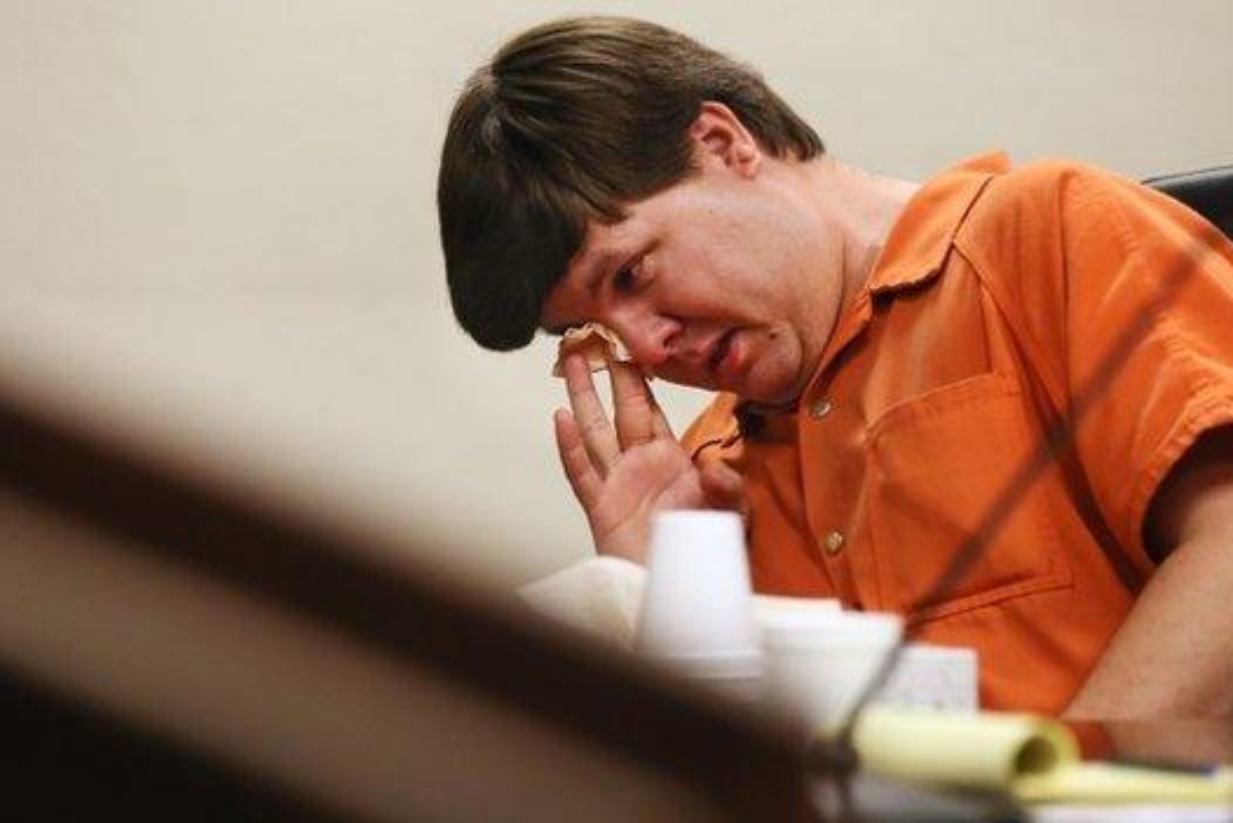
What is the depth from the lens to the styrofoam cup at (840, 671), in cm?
796.6
